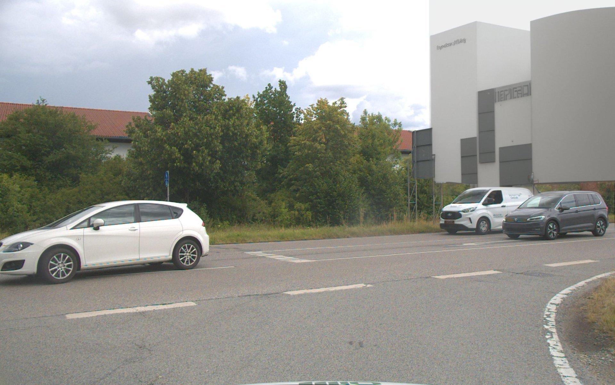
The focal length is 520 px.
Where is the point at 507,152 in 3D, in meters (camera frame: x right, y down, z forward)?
(14.48, -2.60, 38.42)

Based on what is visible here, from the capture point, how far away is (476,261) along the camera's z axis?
11423 mm

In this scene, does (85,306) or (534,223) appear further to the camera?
(534,223)

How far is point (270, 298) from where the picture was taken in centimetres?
757

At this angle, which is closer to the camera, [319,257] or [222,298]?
[222,298]

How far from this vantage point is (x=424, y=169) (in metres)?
26.6

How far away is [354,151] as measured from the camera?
3566 cm

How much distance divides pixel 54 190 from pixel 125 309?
25.8m

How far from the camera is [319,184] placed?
98.2ft

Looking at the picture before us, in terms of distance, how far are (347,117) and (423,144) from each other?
10.8 m

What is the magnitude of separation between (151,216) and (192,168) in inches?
577

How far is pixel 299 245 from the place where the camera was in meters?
17.4

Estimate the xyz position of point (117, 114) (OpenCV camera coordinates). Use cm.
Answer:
(-1956, -717, 5189)

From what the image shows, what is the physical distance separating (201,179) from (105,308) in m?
20.3

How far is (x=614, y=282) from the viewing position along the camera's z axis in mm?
8130

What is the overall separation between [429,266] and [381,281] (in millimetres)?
2357

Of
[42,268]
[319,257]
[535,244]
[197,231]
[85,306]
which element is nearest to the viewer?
[85,306]

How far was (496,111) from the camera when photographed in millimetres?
40329

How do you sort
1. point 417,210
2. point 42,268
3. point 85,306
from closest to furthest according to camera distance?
point 85,306, point 42,268, point 417,210

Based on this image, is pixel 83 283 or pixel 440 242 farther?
pixel 440 242

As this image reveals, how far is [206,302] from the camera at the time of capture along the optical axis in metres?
7.37

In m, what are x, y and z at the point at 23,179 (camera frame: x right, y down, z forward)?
(-14.87, -0.49, 26.62)

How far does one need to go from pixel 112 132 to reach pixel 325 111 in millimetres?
20197
